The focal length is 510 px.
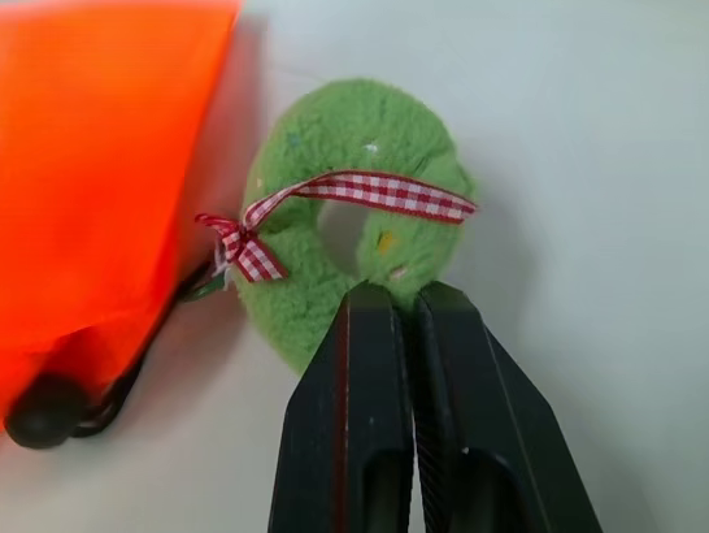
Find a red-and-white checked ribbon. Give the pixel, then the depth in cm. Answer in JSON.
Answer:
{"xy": [379, 191], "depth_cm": 9.8}

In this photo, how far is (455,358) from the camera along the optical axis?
0.069m

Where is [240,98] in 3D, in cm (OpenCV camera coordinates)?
(-4.4, -6.5, 19.5)

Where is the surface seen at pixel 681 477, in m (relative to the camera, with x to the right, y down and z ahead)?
(0.066, 0.043, 0.105)

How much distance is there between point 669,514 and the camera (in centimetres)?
10.1

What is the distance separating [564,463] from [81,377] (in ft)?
0.392

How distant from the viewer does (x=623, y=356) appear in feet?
0.394

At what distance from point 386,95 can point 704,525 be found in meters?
0.106

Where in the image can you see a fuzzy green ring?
[357, 241]

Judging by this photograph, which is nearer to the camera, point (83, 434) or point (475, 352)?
point (475, 352)

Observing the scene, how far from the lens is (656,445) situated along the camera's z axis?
108mm

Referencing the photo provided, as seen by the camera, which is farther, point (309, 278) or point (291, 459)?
point (309, 278)

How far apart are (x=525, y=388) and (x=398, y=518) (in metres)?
0.023

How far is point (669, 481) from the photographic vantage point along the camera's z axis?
0.343 feet

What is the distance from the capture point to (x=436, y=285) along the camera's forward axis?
90 mm

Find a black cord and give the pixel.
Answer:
[131,384]

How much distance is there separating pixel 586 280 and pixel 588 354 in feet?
0.068

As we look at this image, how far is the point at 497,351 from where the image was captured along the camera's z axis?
0.071 m

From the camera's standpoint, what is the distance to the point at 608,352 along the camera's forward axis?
0.121m
